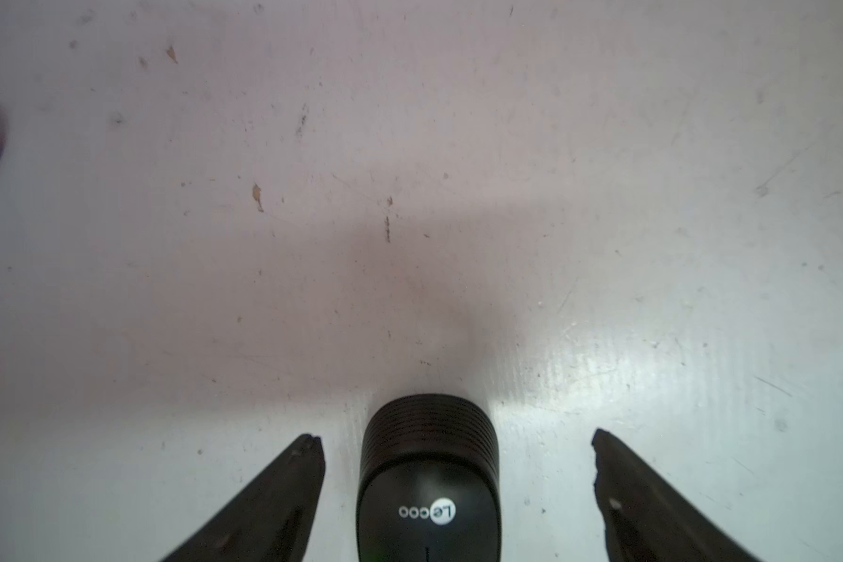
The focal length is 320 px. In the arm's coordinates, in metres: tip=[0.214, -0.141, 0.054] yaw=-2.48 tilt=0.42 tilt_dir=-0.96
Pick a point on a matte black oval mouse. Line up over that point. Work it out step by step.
Matte black oval mouse: pixel (429, 486)
Where the gripper would land: (451, 398)
Gap right in the picture ~ -0.008 m
Gap up in the picture ~ -0.024 m
Picture right, in the arm's axes = (cos(yaw), sin(yaw)) = (cos(-2.48), sin(-2.48)) = (-0.789, -0.614)
Picture up, in the arm's axes = (-sin(yaw), cos(yaw)) = (0.614, -0.789)
Move = gap right * picture right + gap up * picture up = -0.008 * (-0.789, -0.614) + (-0.024) * (0.614, -0.789) = (-0.008, 0.024) m
Goal = tip + move = (0.214, -0.141) + (-0.008, 0.024) = (0.206, -0.117) m
Length of the move = sqrt((-0.008)**2 + 0.024**2) = 0.025 m
Lined up already (within 0.02 m)? 0.025 >= 0.02, so no
